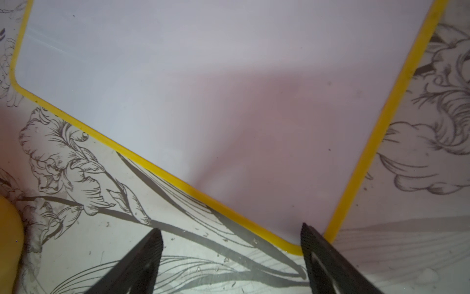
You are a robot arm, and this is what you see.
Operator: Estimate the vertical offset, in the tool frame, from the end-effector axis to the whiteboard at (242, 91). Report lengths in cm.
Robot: It's 6.8 centimeters up.
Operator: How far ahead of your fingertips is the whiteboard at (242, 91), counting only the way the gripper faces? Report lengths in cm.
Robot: 5.2 centimeters more.
